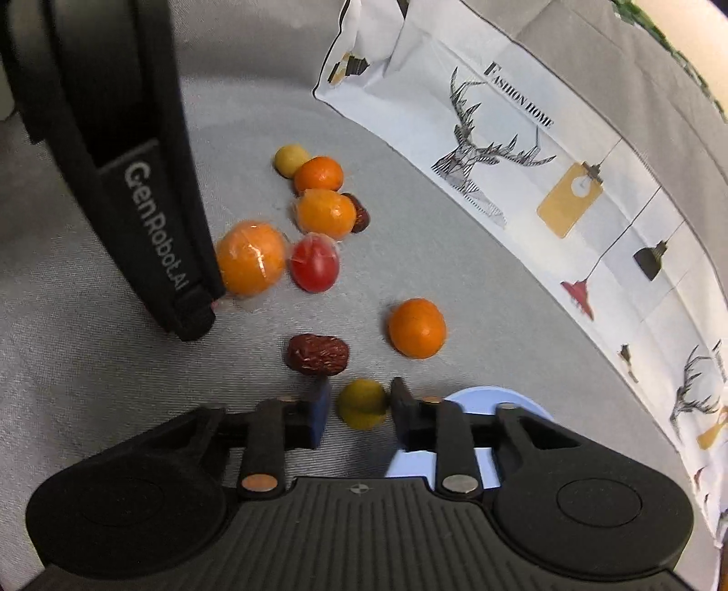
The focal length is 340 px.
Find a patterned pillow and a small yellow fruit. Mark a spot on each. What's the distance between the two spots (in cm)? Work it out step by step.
Patterned pillow: pixel (546, 159), depth ≈ 41.6 cm
Small yellow fruit: pixel (362, 403), depth ≈ 15.6 cm
Difference across the image ≈ 38.0 cm
Depth difference = 41.6 - 15.6 = 26.0 cm
Total distance = √(difference across the image² + depth difference²) = √(38.0² + 26.0²) = 46.0 cm
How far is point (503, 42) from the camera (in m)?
0.362
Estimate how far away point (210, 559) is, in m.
0.036
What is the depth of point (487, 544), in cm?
4.0
